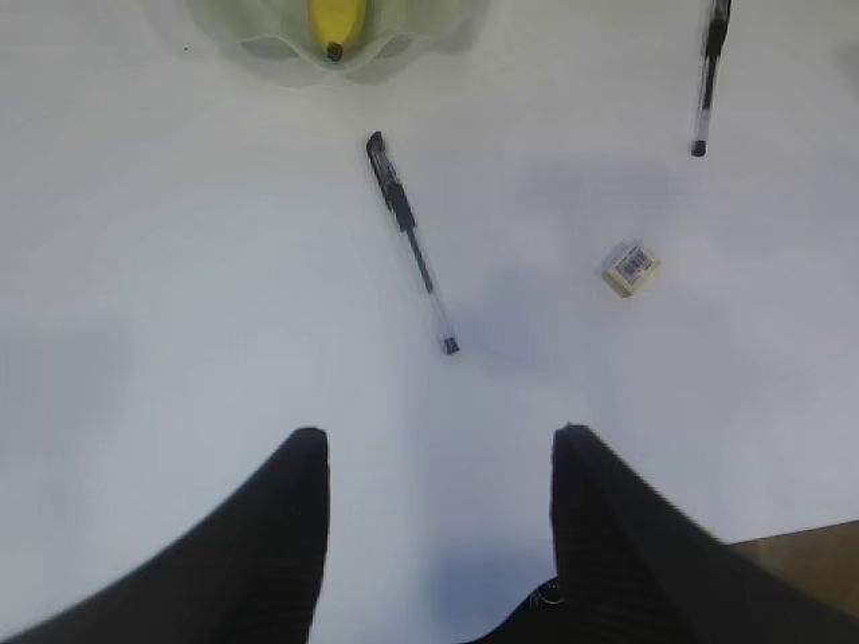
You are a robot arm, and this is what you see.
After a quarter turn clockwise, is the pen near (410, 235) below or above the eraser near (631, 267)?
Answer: Above
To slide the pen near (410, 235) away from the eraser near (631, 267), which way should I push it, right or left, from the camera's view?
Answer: Left
